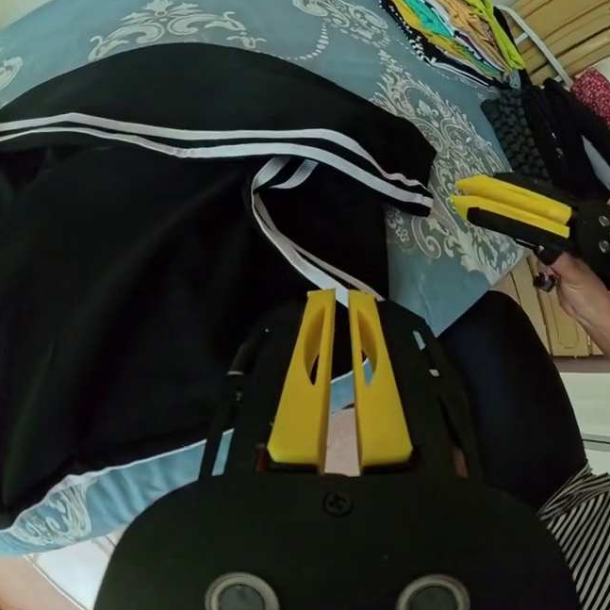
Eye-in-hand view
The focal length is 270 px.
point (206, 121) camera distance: 31 cm
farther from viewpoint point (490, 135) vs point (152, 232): Point (490, 135)
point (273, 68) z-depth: 35 cm
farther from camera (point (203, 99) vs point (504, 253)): Point (504, 253)
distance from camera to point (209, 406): 28 cm
